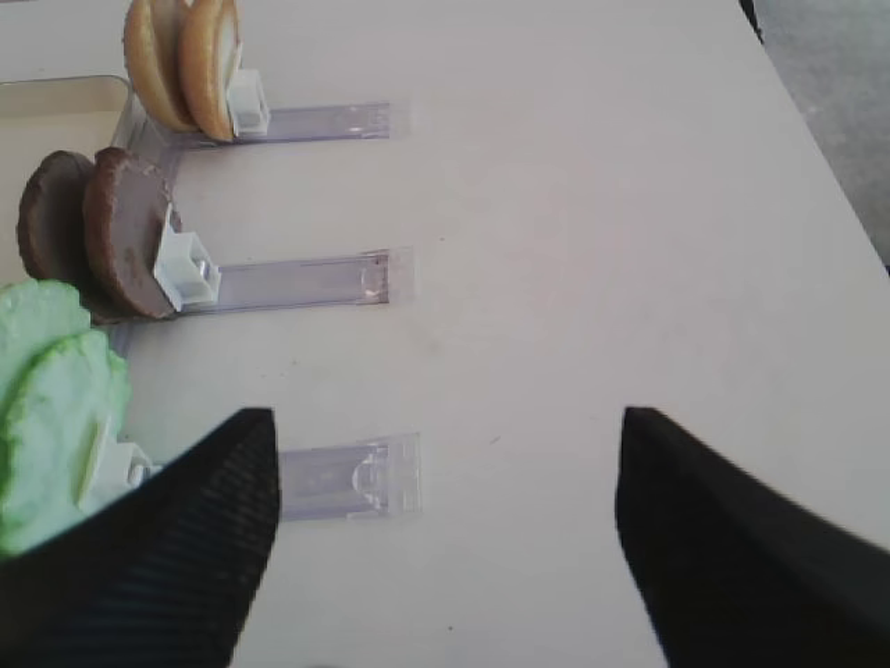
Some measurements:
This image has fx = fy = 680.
In the direction the gripper is pointing, how far off is the lettuce at x=56, y=404?
A: 8.4 cm B: 13.2 cm
B
Before grasping the lettuce at x=56, y=404, should you move the gripper right?
A: No B: Yes
A
